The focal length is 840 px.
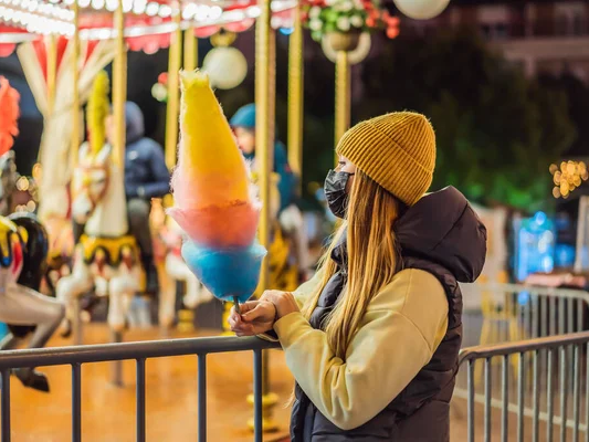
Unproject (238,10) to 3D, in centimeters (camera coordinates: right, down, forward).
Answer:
(-62, -230, 918)

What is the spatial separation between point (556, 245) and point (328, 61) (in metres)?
10.3

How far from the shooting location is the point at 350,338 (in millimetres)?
2108

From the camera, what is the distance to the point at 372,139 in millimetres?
2168

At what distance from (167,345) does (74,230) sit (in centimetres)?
512

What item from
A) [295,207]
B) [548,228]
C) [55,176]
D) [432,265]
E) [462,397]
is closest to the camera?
[432,265]

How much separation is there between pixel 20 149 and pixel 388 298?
1641cm

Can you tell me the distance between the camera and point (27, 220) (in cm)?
511

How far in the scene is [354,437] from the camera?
2.12 metres

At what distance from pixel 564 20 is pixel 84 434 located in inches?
1158

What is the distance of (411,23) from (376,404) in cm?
2622

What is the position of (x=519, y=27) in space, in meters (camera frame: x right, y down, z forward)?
(8.36, -7.19, 30.99)

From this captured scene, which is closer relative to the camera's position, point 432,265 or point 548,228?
point 432,265

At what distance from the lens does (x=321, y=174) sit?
23.8 m

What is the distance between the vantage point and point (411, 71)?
24.7 meters

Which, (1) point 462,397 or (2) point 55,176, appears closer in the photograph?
(1) point 462,397

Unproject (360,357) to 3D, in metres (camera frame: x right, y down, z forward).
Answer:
(0.16, 0.33, 2.02)

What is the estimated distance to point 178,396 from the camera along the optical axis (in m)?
6.30

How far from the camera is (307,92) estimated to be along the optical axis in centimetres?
2448

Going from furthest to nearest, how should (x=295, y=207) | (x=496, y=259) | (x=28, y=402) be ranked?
(x=496, y=259), (x=295, y=207), (x=28, y=402)

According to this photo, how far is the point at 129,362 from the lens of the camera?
304 inches

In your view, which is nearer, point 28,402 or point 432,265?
point 432,265

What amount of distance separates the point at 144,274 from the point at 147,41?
495 cm
